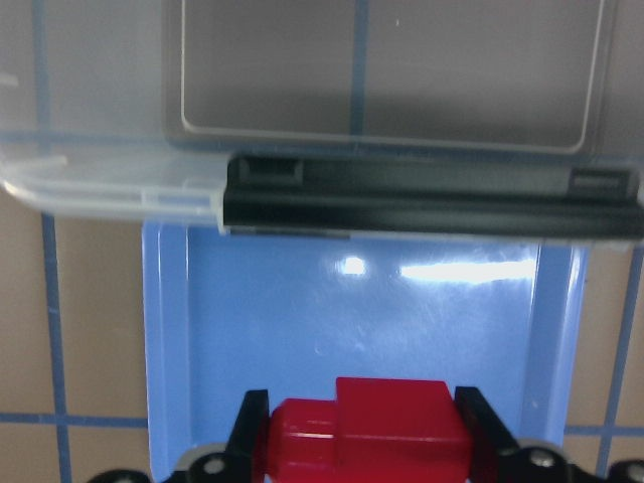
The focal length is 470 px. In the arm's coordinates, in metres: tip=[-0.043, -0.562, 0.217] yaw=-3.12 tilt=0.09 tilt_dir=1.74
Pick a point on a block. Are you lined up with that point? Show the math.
Block: at (367, 432)
Going straight down, the gripper lands at: (360, 410)
Error right in the picture ≈ 0.000 m
Error up in the picture ≈ 0.009 m (measured parallel to the ground, though from here the point appears below the landing spot)
Picture right, in the arm's axes = (cos(yaw), sin(yaw)) = (cos(-3.12), sin(-3.12)) = (-1.000, -0.022)
Picture up, in the arm's axes = (-sin(yaw), cos(yaw)) = (0.022, -1.000)
Move = error right · picture right + error up · picture up = 0.000 · (-1.000, -0.022) + 0.009 · (0.022, -1.000) = (0.000, -0.009) m
Goal = tip + move = (-0.043, -0.562) + (0.000, -0.009) = (-0.043, -0.571) m
Distance to move = √(0.000² + (-0.009)²) = 0.009 m
Lined up (within 0.02 m)? 0.009 < 0.02, so yes
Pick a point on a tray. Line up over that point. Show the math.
Tray: at (352, 312)
Going straight down, the gripper lands at: (360, 410)
Error right in the picture ≈ 0.013 m
Error up in the picture ≈ -0.041 m (measured parallel to the ground, though from here the point appears above the landing spot)
Picture right, in the arm's axes = (cos(yaw), sin(yaw)) = (cos(-3.12), sin(-3.12)) = (-1.000, -0.022)
Picture up, in the arm's axes = (-sin(yaw), cos(yaw)) = (0.022, -1.000)
Move = error right · picture right + error up · picture up = 0.013 · (-1.000, -0.022) + (-0.041) · (0.022, -1.000) = (-0.014, 0.041) m
Goal = tip + move = (-0.043, -0.562) + (-0.014, 0.041) = (-0.057, -0.521) m
Distance to move = √((-0.014)² + 0.041²) = 0.043 m
Lined up to begin with (within 0.02 m)? 0.043 ≥ 0.02, so no
